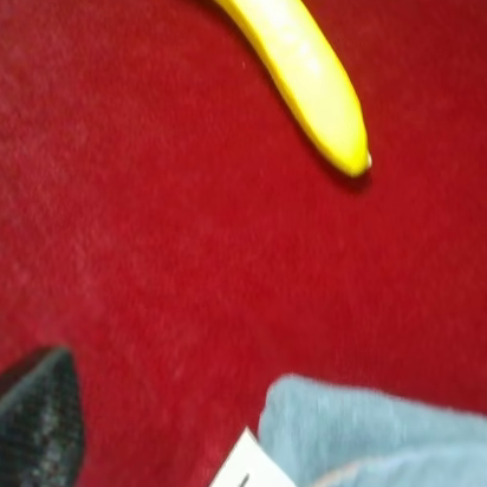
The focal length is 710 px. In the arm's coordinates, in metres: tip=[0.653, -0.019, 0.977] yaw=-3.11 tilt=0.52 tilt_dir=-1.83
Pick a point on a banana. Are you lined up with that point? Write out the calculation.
Banana: at (244, 8)
Where the gripper would land: (257, 319)
Gap right in the image ≈ -0.009 m
Gap up in the image ≈ 0.150 m
Image right, in the arm's axes = (cos(yaw), sin(yaw)) = (cos(-3.11), sin(-3.11)) = (-1.000, -0.032)
Image up, in the arm's axes = (-sin(yaw), cos(yaw)) = (0.032, -1.000)
Move = gap right · image right + gap up · image up = -0.009 · (-1.000, -0.032) + 0.150 · (0.032, -1.000) = (0.014, -0.150) m
Goal = tip + move = (0.653, -0.019) + (0.014, -0.150) = (0.667, -0.169) m
Length of the move = √(0.014² + (-0.150)²) = 0.151 m
Lined up (within 0.02 m)? 0.151 ≥ 0.02, so no
